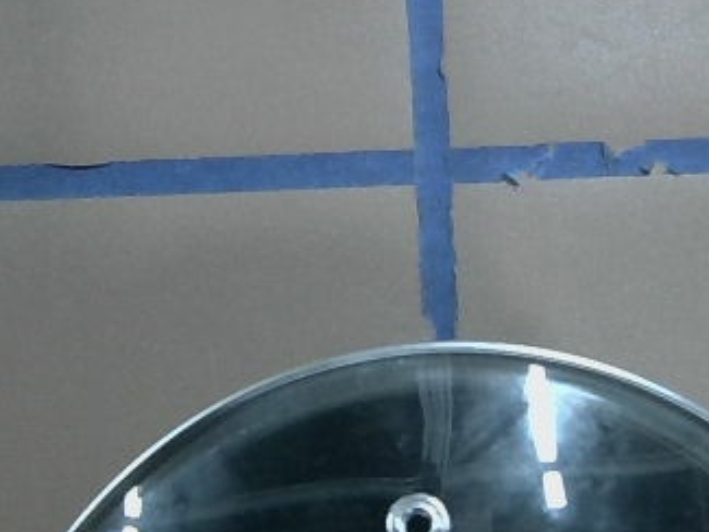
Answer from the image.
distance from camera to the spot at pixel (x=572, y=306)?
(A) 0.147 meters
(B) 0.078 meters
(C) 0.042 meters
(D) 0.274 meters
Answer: D
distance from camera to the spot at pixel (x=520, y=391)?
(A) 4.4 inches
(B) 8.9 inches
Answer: B
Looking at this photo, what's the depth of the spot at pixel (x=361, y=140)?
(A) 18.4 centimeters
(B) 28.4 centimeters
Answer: B
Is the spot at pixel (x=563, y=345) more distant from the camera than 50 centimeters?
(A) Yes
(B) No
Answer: B
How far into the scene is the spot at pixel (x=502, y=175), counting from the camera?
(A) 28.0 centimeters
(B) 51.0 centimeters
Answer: A
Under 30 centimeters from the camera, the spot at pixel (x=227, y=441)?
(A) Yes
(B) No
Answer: A
